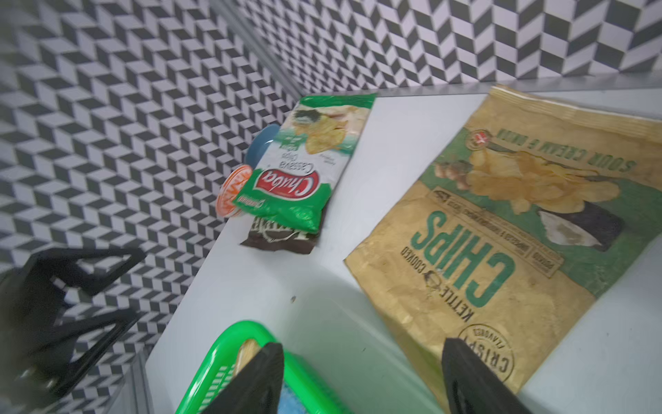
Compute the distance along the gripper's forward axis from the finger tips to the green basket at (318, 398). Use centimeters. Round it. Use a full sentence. Counting only the direction the gripper points, the green basket at (318, 398) is ahead of the jaw tips by 4 centimeters.
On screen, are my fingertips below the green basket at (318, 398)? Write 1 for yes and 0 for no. 0.
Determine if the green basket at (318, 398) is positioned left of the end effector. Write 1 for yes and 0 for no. 1
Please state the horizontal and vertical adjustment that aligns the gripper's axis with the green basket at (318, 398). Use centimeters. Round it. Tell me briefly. Move 2 centimeters left and 12 centimeters down.
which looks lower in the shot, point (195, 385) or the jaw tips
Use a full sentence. In the shot, point (195, 385) appears lower than the jaw tips.
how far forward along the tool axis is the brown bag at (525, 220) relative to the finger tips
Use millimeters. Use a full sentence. The approach depth from the fingertips to the brown bag at (525, 220) is about 140 millimeters.
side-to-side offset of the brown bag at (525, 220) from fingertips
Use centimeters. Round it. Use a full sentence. Measured sideways from the fingers, the position of the brown bag at (525, 220) is 17 centimeters right.
